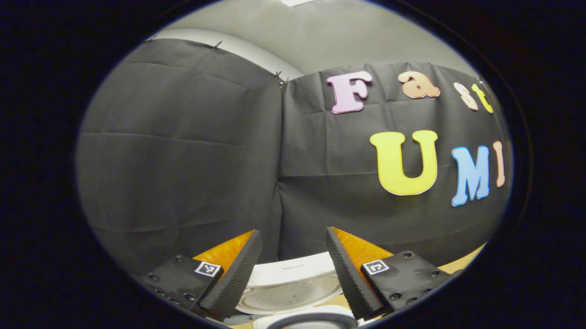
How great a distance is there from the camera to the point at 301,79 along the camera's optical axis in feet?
3.394

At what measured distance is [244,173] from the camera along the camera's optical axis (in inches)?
29.01

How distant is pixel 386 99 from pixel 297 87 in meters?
0.715

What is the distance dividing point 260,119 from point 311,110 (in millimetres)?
353

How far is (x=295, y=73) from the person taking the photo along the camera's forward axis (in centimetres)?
239.2

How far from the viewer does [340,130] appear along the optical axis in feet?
2.512

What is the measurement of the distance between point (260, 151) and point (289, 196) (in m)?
0.350

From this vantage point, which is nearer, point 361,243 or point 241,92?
point 361,243

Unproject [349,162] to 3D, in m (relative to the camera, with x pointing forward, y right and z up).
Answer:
(0.699, 0.285, 0.017)

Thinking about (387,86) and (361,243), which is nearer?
(361,243)

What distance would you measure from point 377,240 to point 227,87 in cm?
122.8

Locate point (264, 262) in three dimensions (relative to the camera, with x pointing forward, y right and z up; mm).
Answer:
(693, -173, -674)

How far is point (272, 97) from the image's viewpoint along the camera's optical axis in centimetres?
100.6

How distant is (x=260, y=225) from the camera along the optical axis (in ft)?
2.474

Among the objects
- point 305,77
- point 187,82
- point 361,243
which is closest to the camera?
point 361,243

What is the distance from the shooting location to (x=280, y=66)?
2041 mm

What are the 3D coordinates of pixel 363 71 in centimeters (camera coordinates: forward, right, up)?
(72.6, 48.7, 73.7)

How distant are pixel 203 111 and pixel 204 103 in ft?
0.169

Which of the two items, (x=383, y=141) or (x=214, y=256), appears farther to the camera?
(x=383, y=141)

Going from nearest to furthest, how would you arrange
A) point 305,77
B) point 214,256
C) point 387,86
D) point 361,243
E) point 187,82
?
point 214,256, point 361,243, point 187,82, point 387,86, point 305,77

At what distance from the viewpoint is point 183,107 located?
47.3 cm

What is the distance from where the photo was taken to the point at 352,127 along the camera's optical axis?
725mm

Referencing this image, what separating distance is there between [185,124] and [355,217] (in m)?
0.924
